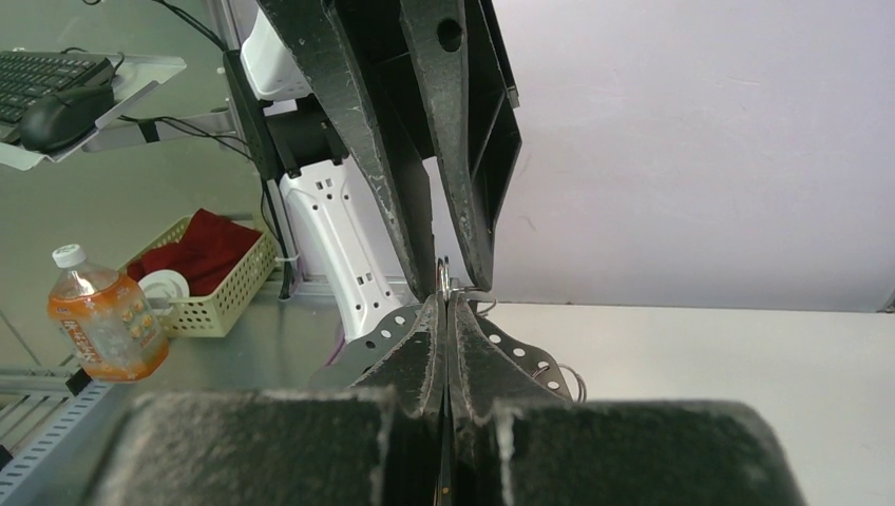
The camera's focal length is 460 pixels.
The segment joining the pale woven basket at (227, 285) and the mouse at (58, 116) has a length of 0.323 m.
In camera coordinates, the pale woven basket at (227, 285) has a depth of 0.703 m.
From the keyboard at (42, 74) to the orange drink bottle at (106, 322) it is 0.311 m.
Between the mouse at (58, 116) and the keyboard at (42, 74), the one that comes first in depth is the mouse.
